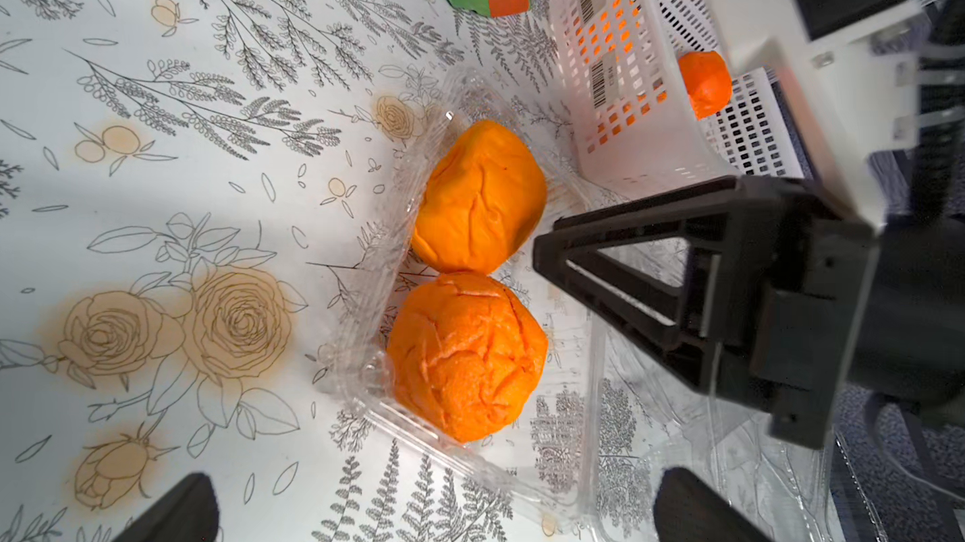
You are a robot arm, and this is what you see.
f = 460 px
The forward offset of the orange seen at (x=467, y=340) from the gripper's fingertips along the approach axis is 79 mm.
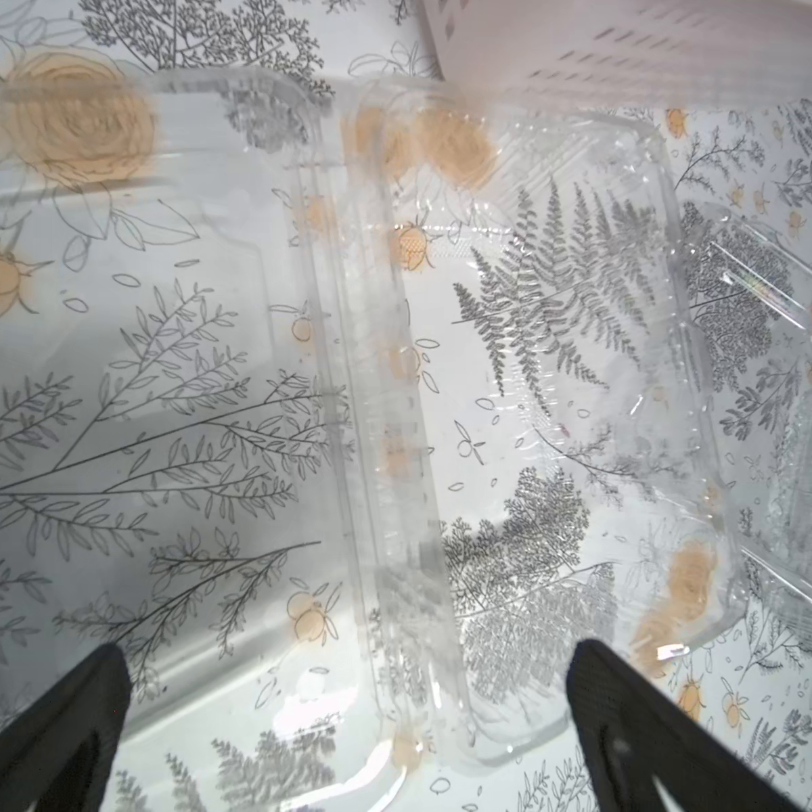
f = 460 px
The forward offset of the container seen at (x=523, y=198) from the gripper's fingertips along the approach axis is 167 mm.
